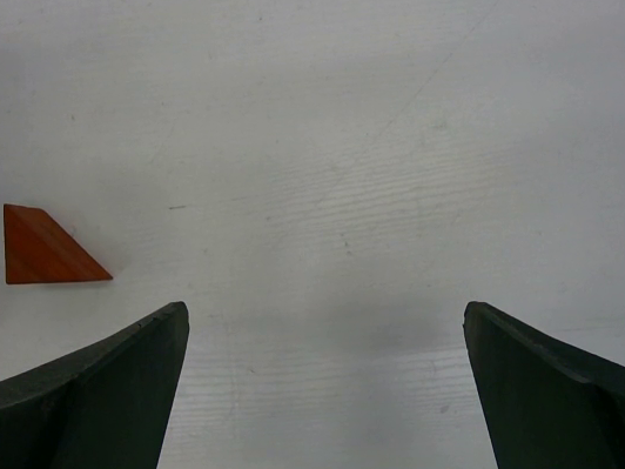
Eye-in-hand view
Q: Depth reading at the wedge at <47, 246>?
(A) 125 mm (B) 236 mm
A: (B)
Q: What is the depth value of the spot at pixel <146, 119>?
(A) 257 mm (B) 128 mm
A: (A)
Q: How far from the camera would you say the spot at pixel <454, 403> is?
(A) 232 mm (B) 147 mm (C) 367 mm (D) 93 mm
A: (A)
Q: What's the depth to the spot at pixel <330, 191>?
(A) 73 mm (B) 134 mm (C) 245 mm
A: (C)
Q: What is the Euclidean distance between the spot at pixel <116, 26> and the wedge at <47, 246>?
(A) 126 mm (B) 252 mm
A: (A)
